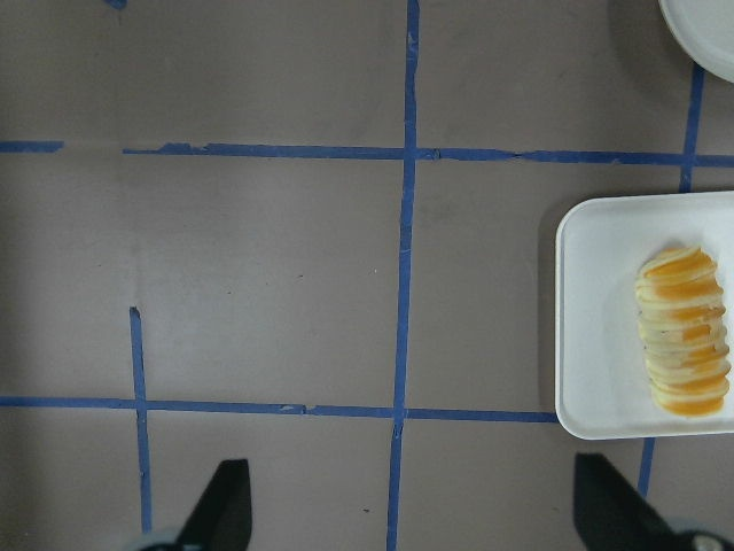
From the camera, how far is the spot at pixel (633, 315) (centimetres)? Leave out the unit.
Answer: 47.9
What's the length of the vector from the spot at pixel (421, 59) to the spot at pixel (633, 315) (centimetres)? Leave out the unit.
Answer: 29.4
How far does the spot at pixel (616, 57) lie from the point of view of this shot (centimetres)? Leave out the unit.
Answer: 43.8
